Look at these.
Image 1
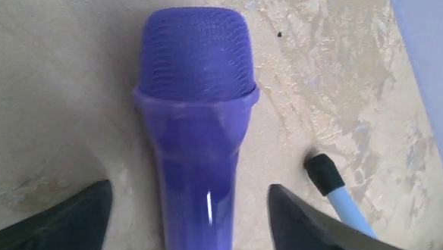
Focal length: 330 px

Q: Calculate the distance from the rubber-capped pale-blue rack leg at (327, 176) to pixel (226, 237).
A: 94 mm
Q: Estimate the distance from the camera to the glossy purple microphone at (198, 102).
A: 115 mm
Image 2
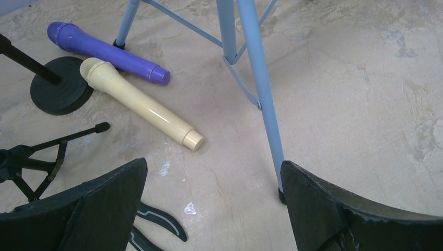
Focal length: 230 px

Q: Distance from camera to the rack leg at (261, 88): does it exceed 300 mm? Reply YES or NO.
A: NO
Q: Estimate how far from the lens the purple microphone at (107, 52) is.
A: 376 mm
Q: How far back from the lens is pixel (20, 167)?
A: 276 mm
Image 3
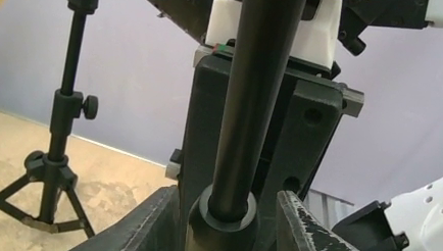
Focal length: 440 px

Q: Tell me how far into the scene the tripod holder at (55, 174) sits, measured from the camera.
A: 414 mm
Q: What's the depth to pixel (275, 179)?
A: 191 mm
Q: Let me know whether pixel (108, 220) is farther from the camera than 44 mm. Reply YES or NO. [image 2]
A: YES
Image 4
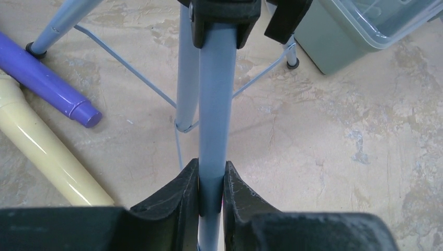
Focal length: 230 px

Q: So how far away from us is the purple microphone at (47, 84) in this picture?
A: 263 mm
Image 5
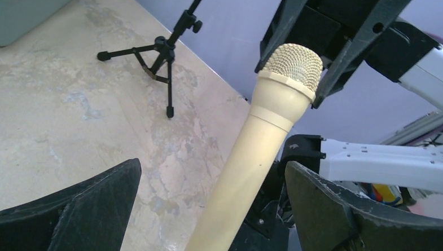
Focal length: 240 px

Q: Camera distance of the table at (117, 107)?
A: 408 mm
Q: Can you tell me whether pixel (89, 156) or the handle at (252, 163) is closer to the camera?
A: the handle at (252, 163)
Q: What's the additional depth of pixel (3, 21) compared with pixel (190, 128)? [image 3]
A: 466 mm
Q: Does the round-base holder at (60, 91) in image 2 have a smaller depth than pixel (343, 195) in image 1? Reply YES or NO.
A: NO
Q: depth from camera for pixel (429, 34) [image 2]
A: 370 mm
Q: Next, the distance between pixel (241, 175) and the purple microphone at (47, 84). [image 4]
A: 263 mm
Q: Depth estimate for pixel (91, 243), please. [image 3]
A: 96 mm
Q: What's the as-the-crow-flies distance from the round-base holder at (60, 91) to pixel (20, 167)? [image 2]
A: 150 mm
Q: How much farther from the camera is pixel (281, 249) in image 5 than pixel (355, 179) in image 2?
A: 127 mm
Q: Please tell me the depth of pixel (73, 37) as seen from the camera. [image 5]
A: 434 mm
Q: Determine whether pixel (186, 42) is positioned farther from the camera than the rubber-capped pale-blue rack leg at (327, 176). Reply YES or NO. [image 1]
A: NO
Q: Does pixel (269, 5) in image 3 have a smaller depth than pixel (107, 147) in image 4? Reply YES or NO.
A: YES
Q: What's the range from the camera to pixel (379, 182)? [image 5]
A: 381 mm
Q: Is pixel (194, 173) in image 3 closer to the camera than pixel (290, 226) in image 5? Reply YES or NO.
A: YES
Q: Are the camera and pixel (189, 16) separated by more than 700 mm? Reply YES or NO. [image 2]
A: NO
